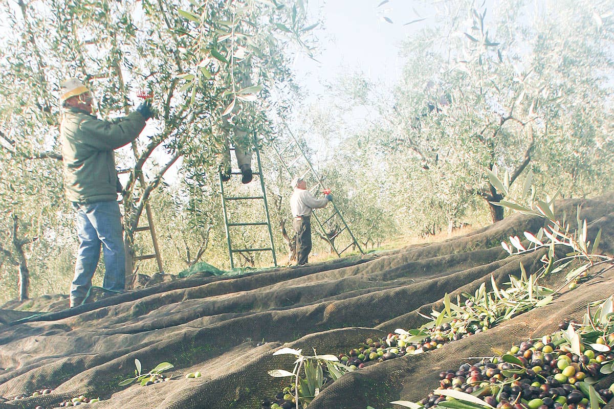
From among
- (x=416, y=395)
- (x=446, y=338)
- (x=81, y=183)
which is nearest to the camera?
(x=416, y=395)

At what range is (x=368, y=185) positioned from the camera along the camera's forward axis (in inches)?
724

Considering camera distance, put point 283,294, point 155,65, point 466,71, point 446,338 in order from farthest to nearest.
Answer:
point 466,71
point 155,65
point 283,294
point 446,338

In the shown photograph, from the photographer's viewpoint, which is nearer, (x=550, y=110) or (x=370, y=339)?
(x=370, y=339)

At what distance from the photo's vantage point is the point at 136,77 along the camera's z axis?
6848mm

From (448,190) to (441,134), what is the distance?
1.75 m

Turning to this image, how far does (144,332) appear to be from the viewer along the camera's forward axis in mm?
3529

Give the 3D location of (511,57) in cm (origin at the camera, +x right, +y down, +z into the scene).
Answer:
(664, -479, 1465)

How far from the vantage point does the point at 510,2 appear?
15.4m

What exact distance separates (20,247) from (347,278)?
1161 cm

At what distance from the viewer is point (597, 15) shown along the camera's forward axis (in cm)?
315

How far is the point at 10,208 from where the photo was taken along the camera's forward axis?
26.1 feet

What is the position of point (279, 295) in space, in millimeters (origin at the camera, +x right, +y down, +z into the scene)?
(-236, 787, 3895)

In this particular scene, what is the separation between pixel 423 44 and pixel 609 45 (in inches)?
247

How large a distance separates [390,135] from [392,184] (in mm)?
1804

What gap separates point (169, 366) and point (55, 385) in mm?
858

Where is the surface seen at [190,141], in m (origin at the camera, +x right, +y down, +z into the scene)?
(-1.63, -0.88, 6.32)

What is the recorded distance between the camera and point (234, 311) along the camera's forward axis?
12.5 feet

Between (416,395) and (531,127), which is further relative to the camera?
(531,127)

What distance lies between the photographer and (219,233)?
11.9 meters

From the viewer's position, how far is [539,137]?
1359 centimetres

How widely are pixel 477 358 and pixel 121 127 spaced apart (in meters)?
4.89

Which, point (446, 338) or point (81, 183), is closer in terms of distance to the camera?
point (446, 338)
